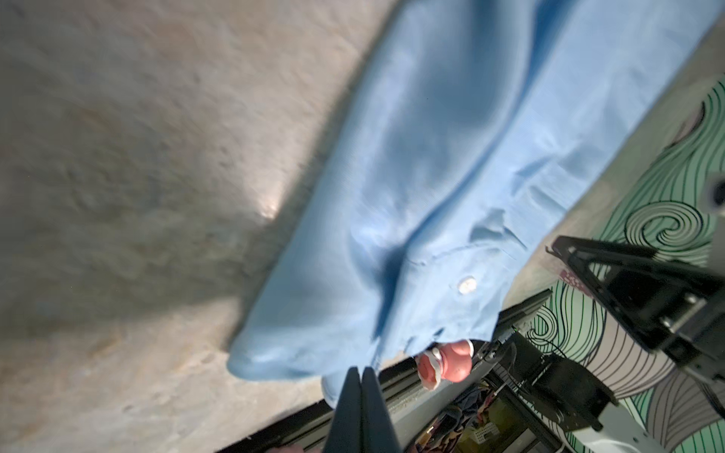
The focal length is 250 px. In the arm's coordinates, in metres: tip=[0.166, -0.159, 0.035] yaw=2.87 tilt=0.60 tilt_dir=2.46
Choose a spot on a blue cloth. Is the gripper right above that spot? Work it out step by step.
Blue cloth: at (504, 95)
Where the gripper would land: (329, 333)
Error right in the picture ~ 0.053 m
Error up in the picture ~ 0.082 m
Picture right, in the arm's axes = (cos(yaw), sin(yaw)) = (cos(2.87), sin(2.87)) = (-0.963, 0.268)
Picture up, in the arm's axes = (-sin(yaw), cos(yaw)) = (-0.268, -0.963)
Move = error right * picture right + error up * picture up = 0.053 * (-0.963, 0.268) + 0.082 * (-0.268, -0.963) = (-0.073, -0.065) m
New position = tip + move = (0.166, -0.159) + (-0.073, -0.065) = (0.093, -0.224) m
Distance to move = sqrt((-0.073)**2 + (-0.065)**2) = 0.098 m
Lined up (within 0.02 m)? 0.098 >= 0.02, so no
